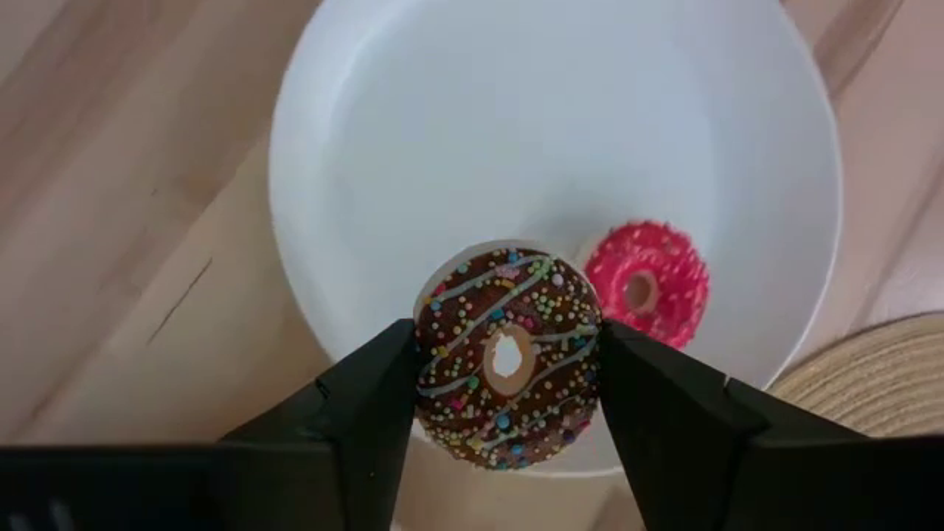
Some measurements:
> How much is the width of the brown sprinkled donut @ column 508, row 359?
I'd say 3.6 cm.
> Which is the far one, the small red donut @ column 646, row 283 or the brown sprinkled donut @ column 508, row 359?
The small red donut lies farther out.
> I'd like to know the distance between the small red donut @ column 646, row 283 and the brown sprinkled donut @ column 508, row 359.
roughly 8.6 cm
